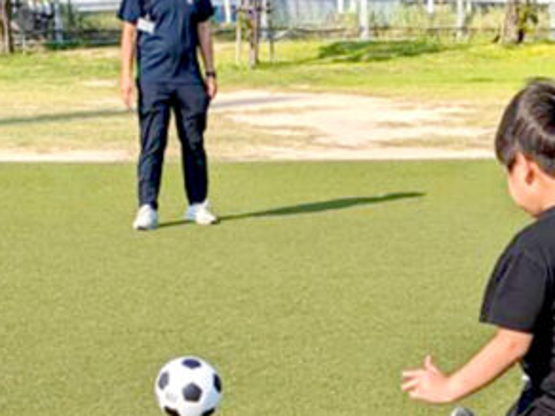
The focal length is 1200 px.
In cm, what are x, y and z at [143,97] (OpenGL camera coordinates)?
(-95, 78, -874)

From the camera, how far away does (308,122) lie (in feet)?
52.8

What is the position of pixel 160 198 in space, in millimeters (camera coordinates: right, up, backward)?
(-973, 74, -10216)

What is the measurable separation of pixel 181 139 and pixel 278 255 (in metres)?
1.45

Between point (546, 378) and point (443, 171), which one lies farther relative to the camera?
point (443, 171)

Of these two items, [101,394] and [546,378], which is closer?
[546,378]

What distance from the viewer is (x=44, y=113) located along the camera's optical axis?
1718cm

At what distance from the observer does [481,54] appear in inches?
1099

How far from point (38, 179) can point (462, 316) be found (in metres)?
5.66

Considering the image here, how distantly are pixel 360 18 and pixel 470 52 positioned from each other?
4070mm

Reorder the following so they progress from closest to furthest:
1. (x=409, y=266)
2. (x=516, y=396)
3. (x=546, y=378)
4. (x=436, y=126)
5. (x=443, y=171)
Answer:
(x=546, y=378) → (x=516, y=396) → (x=409, y=266) → (x=443, y=171) → (x=436, y=126)

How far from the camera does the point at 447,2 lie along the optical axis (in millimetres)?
32159

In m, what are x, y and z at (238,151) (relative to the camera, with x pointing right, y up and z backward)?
(-0.41, 0.61, -13.19)

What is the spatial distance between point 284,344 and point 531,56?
23.1m

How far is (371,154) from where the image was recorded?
12920 mm

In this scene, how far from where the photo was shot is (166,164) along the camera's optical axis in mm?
12067

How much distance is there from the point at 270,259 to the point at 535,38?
77.7 ft

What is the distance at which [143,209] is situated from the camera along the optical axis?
8.76 metres

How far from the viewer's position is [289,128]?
15.4 meters

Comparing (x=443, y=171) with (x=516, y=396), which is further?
(x=443, y=171)

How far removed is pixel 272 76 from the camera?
23.5 meters

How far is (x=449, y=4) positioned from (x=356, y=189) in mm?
22212

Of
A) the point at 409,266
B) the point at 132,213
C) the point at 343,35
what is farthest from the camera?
the point at 343,35
